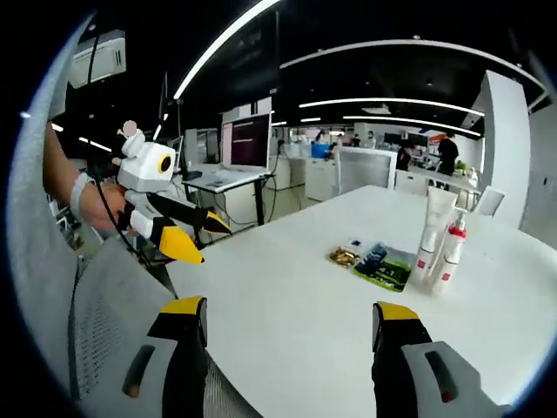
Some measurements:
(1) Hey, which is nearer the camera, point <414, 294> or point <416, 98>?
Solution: point <414, 294>
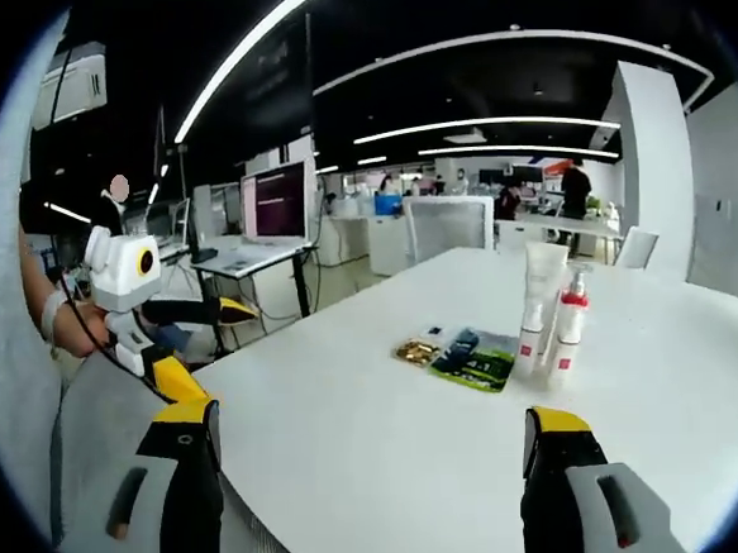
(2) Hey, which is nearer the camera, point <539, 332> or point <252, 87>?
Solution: point <539, 332>
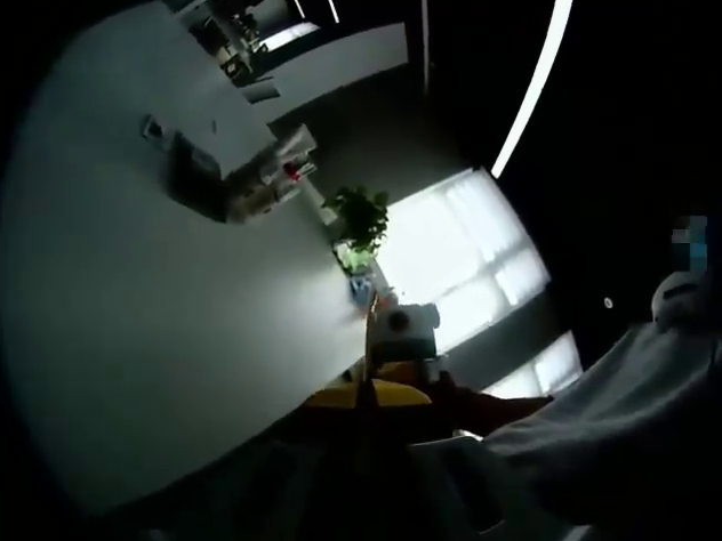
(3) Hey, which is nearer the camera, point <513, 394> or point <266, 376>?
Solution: point <266, 376>
